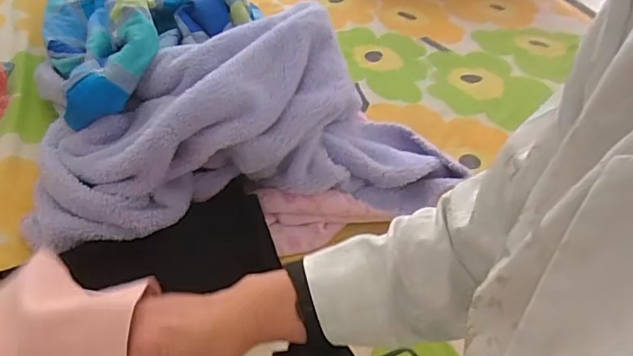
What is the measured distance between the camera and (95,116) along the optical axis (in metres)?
0.633

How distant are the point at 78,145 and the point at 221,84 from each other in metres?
0.225

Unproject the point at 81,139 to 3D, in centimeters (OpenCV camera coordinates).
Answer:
(-32.6, -5.3, 63.6)

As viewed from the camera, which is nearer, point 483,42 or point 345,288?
point 345,288

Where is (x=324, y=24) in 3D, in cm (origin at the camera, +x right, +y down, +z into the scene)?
(0.9, -22.8, 73.3)

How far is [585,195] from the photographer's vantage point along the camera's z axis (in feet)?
0.772

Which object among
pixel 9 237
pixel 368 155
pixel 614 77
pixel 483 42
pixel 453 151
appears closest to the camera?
pixel 614 77

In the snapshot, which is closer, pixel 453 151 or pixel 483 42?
pixel 453 151

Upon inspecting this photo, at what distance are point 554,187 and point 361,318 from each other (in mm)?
174

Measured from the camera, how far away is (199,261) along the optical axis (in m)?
0.667

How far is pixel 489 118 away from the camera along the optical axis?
110.5cm

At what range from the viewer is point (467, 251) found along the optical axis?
1.213 ft

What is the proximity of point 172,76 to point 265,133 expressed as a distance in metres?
0.151

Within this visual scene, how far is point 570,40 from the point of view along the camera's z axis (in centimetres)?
141.0

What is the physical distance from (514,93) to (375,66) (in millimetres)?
301

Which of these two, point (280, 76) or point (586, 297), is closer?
point (586, 297)

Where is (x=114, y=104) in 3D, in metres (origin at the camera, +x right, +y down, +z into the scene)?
(-0.274, -0.100, 0.627)

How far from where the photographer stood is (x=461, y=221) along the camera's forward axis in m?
0.371

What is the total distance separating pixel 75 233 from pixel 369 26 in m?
0.942

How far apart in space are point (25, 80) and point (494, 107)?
3.124 ft

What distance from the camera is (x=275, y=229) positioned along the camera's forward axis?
73.0 cm

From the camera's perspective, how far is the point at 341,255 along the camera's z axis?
15.71 inches

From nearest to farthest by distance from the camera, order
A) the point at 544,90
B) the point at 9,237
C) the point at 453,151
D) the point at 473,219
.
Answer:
the point at 473,219 < the point at 9,237 < the point at 453,151 < the point at 544,90
